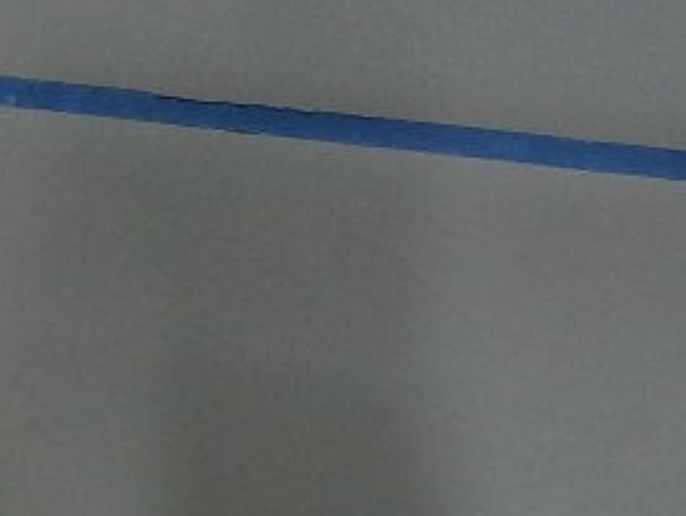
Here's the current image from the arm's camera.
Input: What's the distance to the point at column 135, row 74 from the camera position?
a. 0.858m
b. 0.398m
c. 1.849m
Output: b
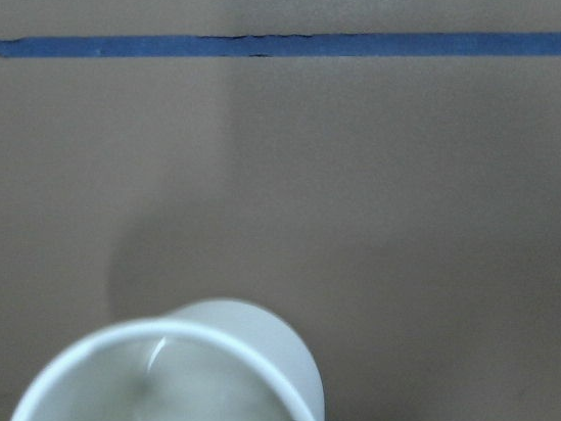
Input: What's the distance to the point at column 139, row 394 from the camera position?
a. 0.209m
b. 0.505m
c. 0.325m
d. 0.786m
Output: a
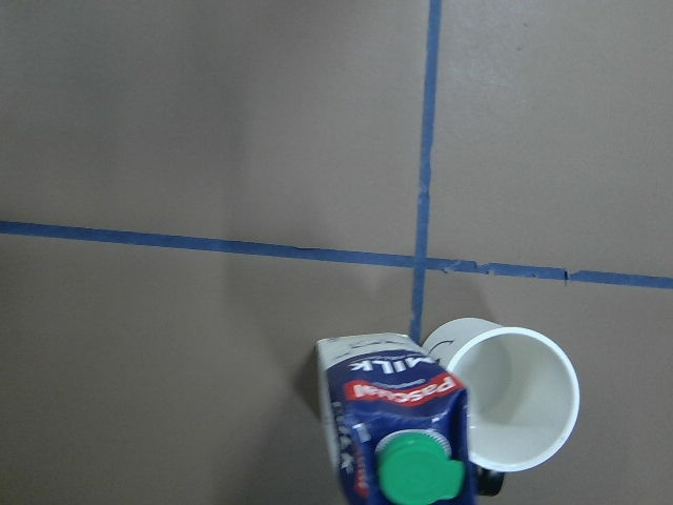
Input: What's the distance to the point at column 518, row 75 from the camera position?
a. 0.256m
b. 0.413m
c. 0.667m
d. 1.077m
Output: b
